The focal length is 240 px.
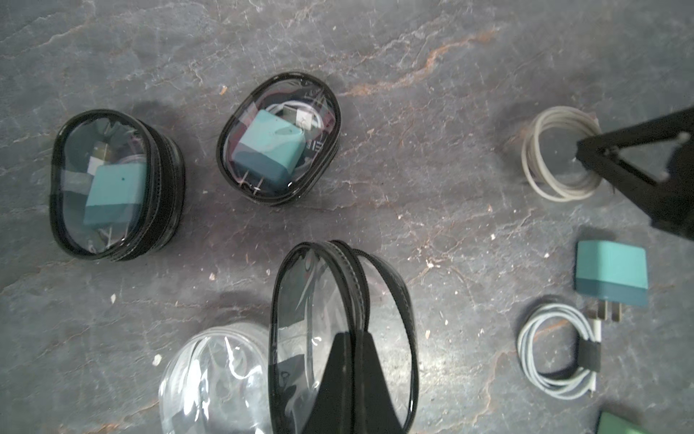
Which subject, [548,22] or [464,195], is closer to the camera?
[464,195]

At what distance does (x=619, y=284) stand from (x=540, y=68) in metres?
0.201

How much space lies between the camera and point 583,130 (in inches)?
8.12

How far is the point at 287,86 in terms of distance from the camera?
7.71 inches

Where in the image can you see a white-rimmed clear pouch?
(213, 379)

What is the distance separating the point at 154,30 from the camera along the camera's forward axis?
0.228m

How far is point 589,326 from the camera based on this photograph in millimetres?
210

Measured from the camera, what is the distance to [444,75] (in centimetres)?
24.0

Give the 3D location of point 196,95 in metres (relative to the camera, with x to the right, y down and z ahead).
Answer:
(-0.141, -0.099, 0.224)

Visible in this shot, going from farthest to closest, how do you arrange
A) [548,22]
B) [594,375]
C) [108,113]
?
[548,22] > [594,375] > [108,113]

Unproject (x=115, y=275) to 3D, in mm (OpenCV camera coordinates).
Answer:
(-197, 51, 203)

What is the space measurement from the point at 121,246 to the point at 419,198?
0.235 metres

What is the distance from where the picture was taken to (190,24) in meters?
0.231

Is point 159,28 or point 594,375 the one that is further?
point 159,28

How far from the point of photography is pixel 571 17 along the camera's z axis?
25.7cm

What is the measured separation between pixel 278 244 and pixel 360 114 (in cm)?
13.5

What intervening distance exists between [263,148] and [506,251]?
229mm

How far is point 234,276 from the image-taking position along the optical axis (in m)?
0.208
